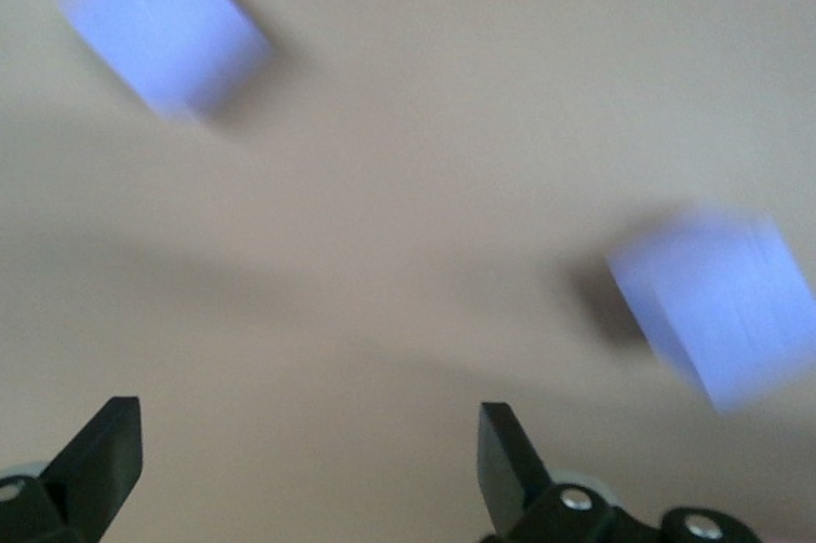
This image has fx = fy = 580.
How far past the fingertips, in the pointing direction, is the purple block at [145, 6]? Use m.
around 0.104 meters
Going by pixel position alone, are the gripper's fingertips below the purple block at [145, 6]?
yes
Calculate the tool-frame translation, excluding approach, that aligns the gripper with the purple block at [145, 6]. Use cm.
8.0 centimeters to the left and 14.6 centimeters up
